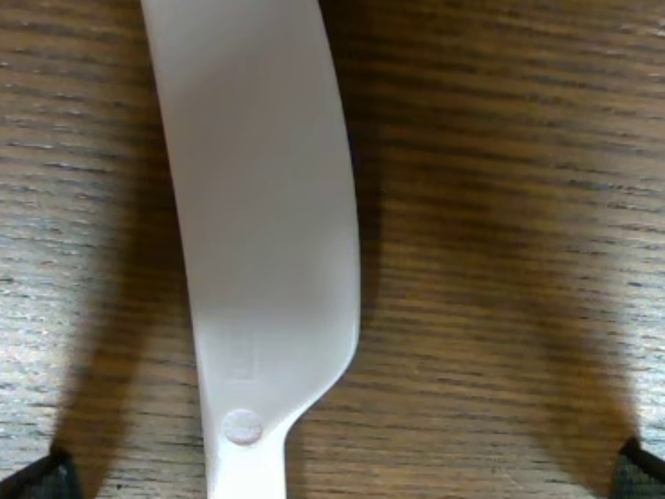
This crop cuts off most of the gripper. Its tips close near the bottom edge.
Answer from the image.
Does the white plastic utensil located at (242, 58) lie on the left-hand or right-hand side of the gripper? left
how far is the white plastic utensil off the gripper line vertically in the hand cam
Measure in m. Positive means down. -0.065
